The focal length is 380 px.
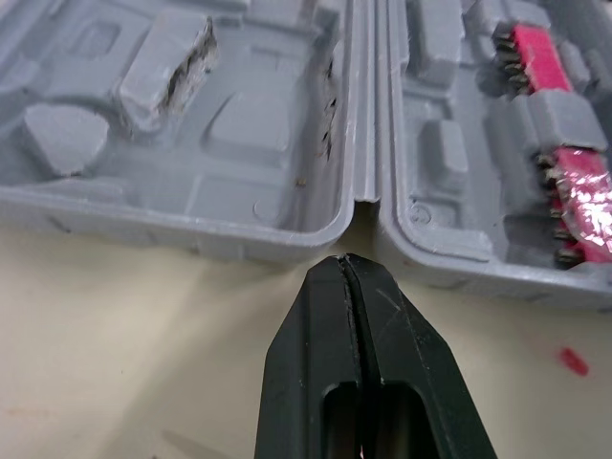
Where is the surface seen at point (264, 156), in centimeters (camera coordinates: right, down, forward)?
(-1.5, -2.4, 12.4)

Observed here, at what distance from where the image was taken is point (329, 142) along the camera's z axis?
123 mm

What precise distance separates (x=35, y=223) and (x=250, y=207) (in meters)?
0.058

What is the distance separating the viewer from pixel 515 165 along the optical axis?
0.133 meters

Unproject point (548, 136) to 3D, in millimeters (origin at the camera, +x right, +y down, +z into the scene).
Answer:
(83, -33, 133)

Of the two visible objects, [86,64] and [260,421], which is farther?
[86,64]

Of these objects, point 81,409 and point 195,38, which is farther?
point 195,38

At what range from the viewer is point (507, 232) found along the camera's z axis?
0.123m

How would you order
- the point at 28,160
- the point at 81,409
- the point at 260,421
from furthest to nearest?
the point at 28,160 > the point at 81,409 > the point at 260,421

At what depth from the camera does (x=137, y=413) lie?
90mm

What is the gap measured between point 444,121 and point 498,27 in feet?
0.254

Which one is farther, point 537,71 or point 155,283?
point 537,71

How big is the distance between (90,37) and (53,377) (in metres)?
0.120

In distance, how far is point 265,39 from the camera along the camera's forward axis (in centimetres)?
15.6

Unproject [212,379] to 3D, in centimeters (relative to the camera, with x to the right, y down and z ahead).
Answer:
(-2.5, 3.7, 9.6)

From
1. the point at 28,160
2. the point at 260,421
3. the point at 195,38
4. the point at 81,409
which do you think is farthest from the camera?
the point at 195,38

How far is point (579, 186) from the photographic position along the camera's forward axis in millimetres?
123

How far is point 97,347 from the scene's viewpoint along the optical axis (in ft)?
0.315

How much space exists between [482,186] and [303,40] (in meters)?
0.094

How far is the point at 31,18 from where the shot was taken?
0.137m

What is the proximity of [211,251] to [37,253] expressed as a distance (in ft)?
0.154

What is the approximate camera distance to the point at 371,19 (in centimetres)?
15.9
